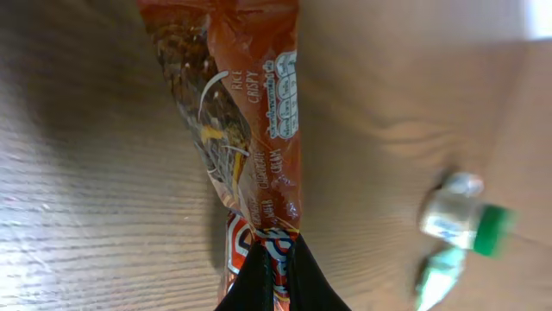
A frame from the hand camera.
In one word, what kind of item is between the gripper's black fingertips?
Wrapper
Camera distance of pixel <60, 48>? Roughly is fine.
0.10 meters
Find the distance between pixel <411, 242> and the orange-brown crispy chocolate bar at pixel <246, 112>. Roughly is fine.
0.39 meters
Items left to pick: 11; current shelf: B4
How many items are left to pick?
There are 11 items left to pick.
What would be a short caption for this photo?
Gripper holding a shiny red-brown wrapper
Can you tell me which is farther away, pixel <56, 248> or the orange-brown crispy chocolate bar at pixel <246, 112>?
pixel <56, 248>
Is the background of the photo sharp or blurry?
The background is blurry, especially toward the right side.
